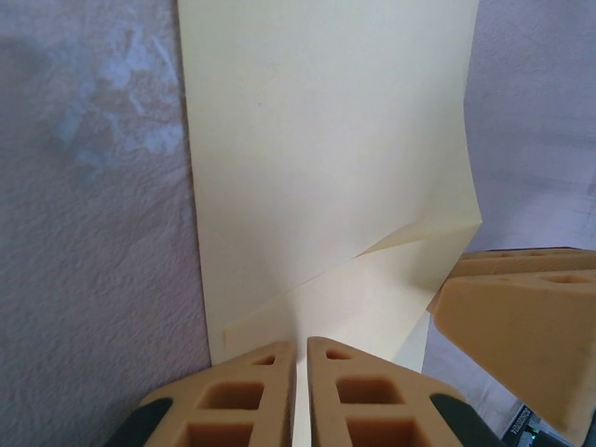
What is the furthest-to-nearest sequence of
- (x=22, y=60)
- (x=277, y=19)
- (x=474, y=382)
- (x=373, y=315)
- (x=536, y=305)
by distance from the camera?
1. (x=474, y=382)
2. (x=373, y=315)
3. (x=536, y=305)
4. (x=277, y=19)
5. (x=22, y=60)

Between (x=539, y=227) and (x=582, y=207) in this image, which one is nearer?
(x=539, y=227)

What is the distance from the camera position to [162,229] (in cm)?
6.2

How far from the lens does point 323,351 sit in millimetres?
82

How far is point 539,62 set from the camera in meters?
0.158

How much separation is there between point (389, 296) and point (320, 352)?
4.4 centimetres

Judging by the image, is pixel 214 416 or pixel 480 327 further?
pixel 480 327

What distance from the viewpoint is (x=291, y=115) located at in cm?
7.4

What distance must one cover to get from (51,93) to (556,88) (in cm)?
21.9

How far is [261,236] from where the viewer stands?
3.02 inches

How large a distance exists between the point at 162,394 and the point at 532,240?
24.0 centimetres

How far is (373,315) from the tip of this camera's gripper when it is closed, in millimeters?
32

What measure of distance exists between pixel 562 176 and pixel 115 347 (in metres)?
0.279

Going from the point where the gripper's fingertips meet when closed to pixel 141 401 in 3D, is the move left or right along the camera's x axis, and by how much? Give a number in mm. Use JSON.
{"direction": "left", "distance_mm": 30}

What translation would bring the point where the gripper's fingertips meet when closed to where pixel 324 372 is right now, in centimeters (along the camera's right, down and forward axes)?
(0.5, -0.4, -2.2)

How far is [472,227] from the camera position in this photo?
0.492ft

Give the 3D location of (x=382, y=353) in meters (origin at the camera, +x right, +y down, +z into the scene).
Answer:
(0.031, 0.046, 0.125)

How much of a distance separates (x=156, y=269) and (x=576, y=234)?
39.2 centimetres

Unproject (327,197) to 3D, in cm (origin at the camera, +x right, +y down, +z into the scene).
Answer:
(0.8, -0.6, 8.7)

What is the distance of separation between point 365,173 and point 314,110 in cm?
2.5

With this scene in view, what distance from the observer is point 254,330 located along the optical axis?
83 mm

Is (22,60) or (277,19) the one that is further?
(277,19)

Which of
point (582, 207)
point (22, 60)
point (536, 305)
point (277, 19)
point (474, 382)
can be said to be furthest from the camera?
point (582, 207)

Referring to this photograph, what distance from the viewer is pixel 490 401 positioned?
0.895 ft

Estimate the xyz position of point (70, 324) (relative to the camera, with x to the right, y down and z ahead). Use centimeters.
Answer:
(-3.5, 1.6, 5.6)

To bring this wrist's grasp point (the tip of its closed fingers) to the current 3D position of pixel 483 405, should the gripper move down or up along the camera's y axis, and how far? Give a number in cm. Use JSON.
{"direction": "down", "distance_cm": 10.1}

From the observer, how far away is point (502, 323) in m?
0.091
